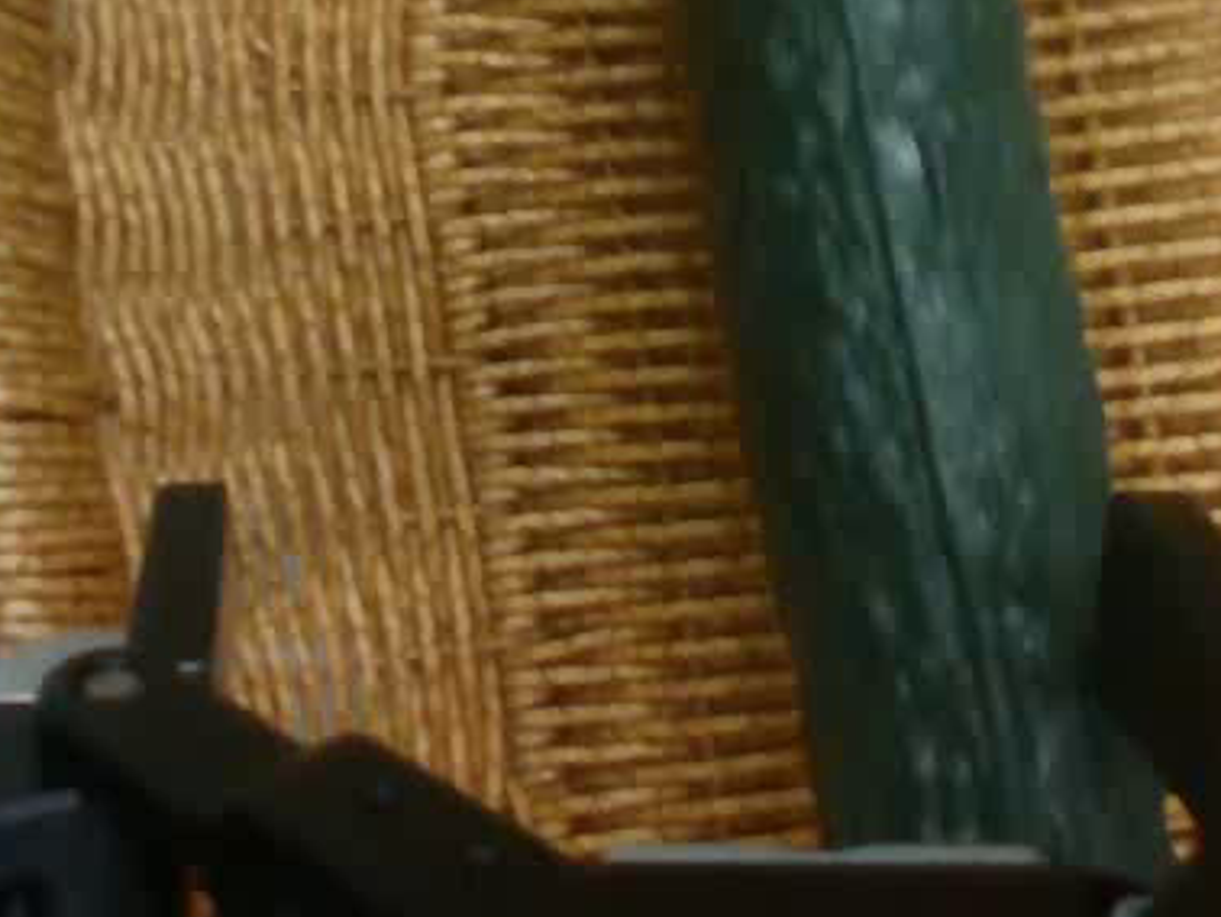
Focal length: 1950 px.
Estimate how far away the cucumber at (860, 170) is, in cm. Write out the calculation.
True span ≈ 3.9 cm
Edge pixels: (719, 194), (1047, 139)
Apparent span = sqrt((1047 - 719)^2 + (194 - 139)^2) = 333 px
Distance from the camera = focal length * true span / apparent span = 1950 * 3.9 / 333 = 22.8 cm
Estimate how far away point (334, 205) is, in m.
0.283
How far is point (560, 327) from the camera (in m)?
0.280
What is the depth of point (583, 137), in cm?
28.2
